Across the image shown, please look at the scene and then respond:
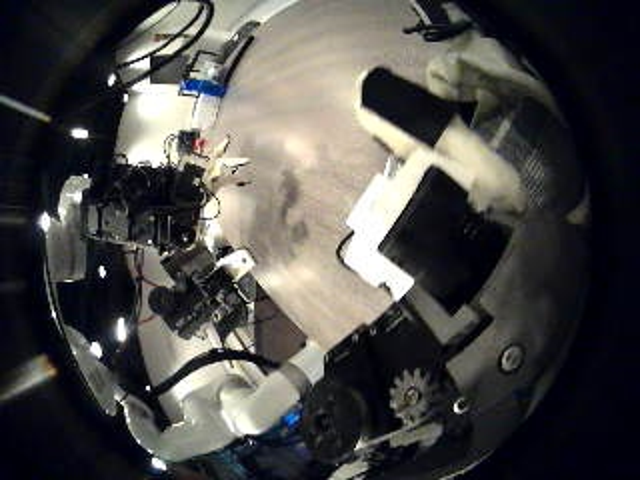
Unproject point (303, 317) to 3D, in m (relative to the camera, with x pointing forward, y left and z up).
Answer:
(0.291, 0.025, -0.168)

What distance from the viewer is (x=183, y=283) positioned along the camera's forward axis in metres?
0.126

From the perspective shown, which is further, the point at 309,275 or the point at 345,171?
the point at 309,275

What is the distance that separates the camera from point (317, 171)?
21.7 cm

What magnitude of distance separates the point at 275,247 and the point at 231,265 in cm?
16.5

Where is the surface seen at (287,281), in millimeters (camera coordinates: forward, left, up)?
(304, 58, -94)

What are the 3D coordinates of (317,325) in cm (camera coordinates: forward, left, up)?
(26.6, -0.4, -17.2)

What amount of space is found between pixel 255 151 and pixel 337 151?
24.2cm

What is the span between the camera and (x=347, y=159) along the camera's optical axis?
0.183m

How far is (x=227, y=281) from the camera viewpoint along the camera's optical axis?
0.147 m

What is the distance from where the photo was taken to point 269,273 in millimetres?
349

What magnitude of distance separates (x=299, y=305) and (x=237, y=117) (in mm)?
603

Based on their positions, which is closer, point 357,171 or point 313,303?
point 357,171

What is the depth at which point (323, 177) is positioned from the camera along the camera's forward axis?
0.212 m

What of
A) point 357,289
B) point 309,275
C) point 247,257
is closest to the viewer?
point 247,257

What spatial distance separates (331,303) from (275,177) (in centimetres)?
25.6

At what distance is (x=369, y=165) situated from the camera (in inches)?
6.54

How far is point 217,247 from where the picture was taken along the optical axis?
53.10 inches

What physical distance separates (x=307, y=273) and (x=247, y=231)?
23.3 centimetres

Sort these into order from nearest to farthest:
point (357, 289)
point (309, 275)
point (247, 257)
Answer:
1. point (247, 257)
2. point (357, 289)
3. point (309, 275)

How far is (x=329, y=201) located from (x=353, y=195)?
38 mm

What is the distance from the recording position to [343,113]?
17.3 cm

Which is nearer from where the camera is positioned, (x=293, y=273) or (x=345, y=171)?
(x=345, y=171)
